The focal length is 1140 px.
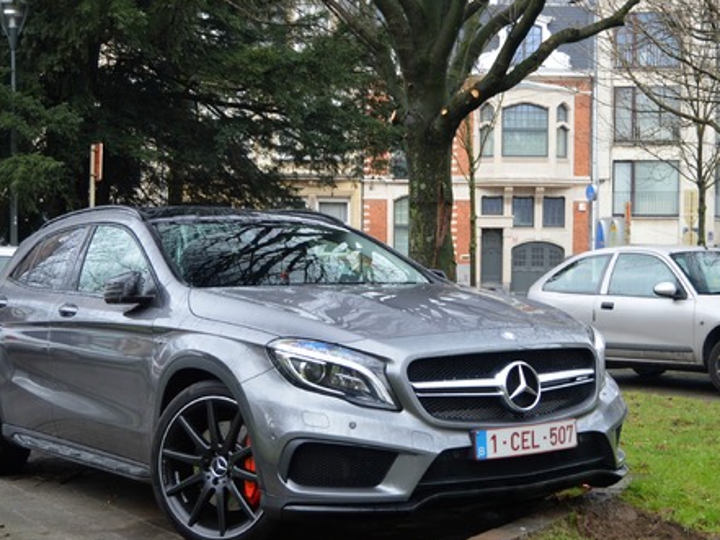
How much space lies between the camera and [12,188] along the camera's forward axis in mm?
20731

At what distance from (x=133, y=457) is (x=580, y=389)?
7.58 ft

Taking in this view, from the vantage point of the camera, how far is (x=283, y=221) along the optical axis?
6848mm

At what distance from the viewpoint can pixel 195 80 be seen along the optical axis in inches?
939

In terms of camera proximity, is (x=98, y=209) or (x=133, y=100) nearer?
(x=98, y=209)

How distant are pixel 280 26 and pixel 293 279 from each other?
1900 cm

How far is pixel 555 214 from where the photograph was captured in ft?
183

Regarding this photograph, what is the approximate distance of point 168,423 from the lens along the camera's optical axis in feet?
18.0

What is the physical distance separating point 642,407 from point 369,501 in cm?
581

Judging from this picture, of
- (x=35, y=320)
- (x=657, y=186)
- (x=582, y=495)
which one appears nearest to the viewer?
(x=582, y=495)

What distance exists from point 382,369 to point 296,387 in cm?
38

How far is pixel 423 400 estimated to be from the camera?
492 centimetres

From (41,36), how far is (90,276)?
1658 cm

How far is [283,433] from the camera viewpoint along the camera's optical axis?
16.0 feet

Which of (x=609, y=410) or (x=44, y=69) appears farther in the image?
(x=44, y=69)

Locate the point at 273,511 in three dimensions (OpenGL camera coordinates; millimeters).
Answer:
(-372, -1039, -4916)

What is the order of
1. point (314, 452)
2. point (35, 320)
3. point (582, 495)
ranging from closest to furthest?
point (314, 452) < point (582, 495) < point (35, 320)

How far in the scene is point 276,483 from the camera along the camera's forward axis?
4.89 m

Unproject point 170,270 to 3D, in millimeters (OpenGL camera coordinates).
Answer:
(-988, -1, -6021)

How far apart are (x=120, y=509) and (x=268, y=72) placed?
1773 centimetres

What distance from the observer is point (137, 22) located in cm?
2131

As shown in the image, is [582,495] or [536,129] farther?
[536,129]

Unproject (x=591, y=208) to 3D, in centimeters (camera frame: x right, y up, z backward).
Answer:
(1094, 293, -5362)
